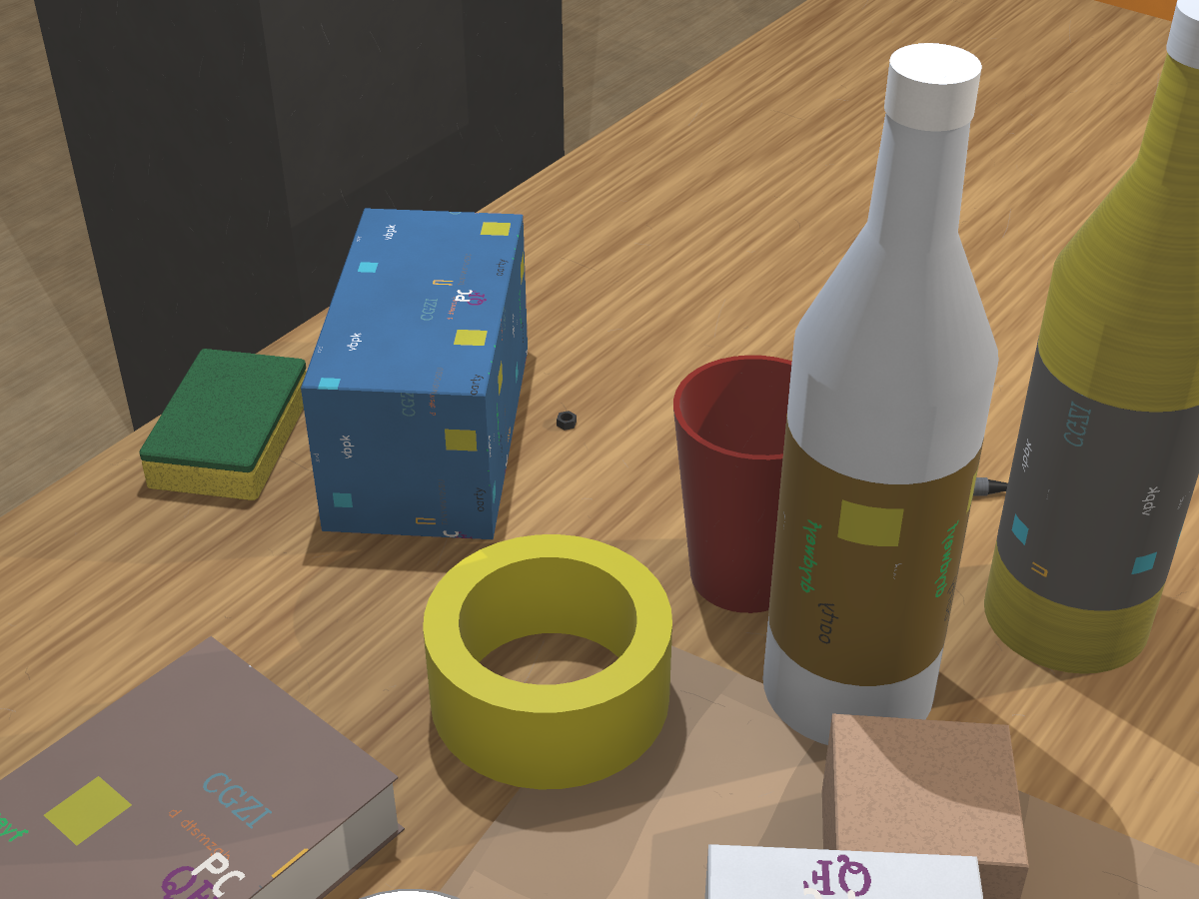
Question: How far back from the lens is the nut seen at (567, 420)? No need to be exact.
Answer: approximately 88 centimeters

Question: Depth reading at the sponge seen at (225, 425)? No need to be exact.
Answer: approximately 84 centimeters

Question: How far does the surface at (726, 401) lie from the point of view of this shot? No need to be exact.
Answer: approximately 76 centimeters

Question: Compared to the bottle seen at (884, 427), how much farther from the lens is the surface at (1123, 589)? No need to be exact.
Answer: approximately 11 centimeters

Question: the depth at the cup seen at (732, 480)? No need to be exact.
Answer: approximately 71 centimeters

